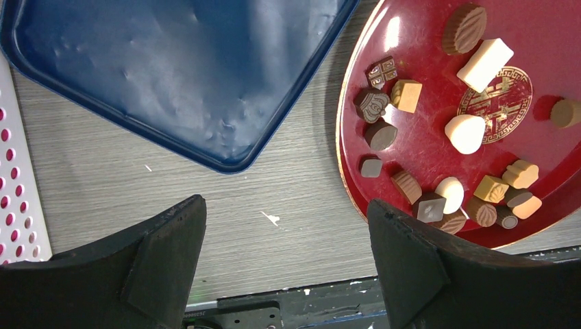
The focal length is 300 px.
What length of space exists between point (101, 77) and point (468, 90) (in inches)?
11.55

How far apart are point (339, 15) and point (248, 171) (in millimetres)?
145

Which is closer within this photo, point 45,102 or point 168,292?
point 168,292

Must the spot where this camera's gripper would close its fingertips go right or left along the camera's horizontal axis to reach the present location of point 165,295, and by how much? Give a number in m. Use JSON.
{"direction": "left", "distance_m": 0.041}

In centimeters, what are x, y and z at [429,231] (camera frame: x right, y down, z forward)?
(4.5, 2.1, 9.6)

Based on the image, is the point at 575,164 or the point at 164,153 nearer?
the point at 164,153

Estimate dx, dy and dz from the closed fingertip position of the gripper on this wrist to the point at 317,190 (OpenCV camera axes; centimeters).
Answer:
(2.8, 0.6, 13.4)

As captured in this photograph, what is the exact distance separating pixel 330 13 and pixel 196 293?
1.001 ft

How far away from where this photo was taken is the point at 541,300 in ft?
0.164

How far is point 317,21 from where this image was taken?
0.706 ft

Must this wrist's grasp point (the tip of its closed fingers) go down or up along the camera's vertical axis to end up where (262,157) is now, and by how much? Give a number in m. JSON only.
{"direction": "up", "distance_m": 0.026}

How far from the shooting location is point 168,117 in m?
0.233

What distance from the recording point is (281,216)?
0.292 meters

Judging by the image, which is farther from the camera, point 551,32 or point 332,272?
point 332,272

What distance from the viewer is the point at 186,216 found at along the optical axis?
0.121m

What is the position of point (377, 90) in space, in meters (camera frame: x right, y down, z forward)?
(0.070, -0.061, 0.235)

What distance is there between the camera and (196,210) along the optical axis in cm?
13.4

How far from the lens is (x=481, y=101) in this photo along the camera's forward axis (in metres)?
0.258

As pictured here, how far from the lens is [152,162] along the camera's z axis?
9.87 inches

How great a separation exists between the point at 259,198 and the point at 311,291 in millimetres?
143

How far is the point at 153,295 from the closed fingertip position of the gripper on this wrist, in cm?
7.4

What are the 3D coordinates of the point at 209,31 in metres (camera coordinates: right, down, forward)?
(-0.057, -0.096, 0.210)

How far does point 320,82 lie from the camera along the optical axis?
23.8 centimetres

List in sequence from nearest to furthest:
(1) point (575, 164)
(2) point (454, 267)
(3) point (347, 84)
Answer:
(2) point (454, 267), (3) point (347, 84), (1) point (575, 164)

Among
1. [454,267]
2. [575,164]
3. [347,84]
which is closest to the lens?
[454,267]

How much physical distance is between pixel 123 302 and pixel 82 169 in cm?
21.7

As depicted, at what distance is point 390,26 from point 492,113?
12.8cm
